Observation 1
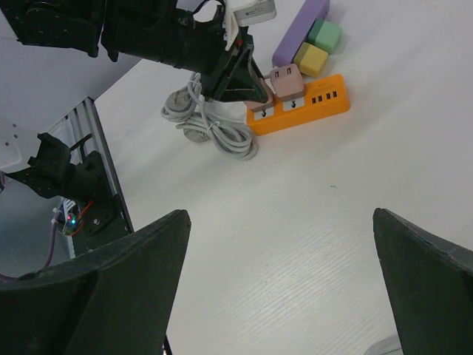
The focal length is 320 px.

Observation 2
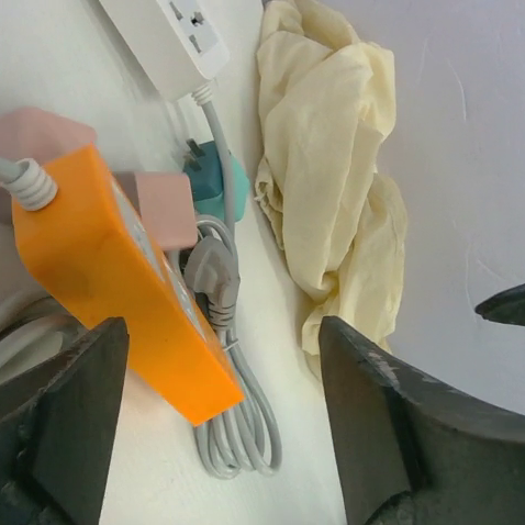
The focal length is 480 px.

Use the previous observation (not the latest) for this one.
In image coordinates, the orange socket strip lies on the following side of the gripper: right.
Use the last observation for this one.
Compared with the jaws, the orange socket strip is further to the left in the image.
